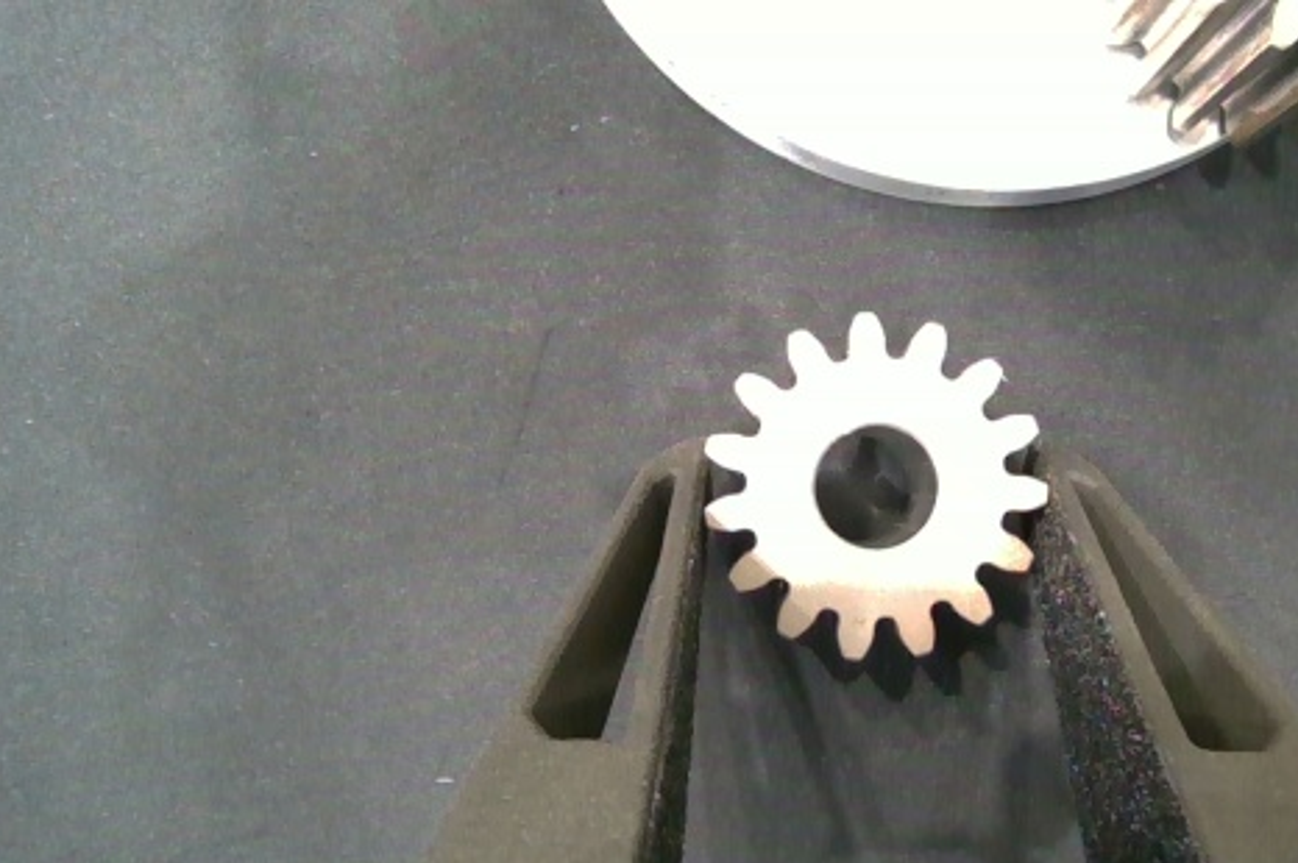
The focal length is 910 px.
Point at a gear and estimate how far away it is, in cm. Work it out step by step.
Pixel: (878, 393)
Opposite edges: (876, 318), (876, 630)
Span in the image = 630 − 318 = 312 px
Physical span ≈ 4.0 cm
Depth = focal length × physical span ÷ span in the image = 910 × 4.0 ÷ 312 = 11.7 cm
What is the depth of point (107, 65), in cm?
13.2
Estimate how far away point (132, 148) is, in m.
0.132
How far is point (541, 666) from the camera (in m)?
0.084
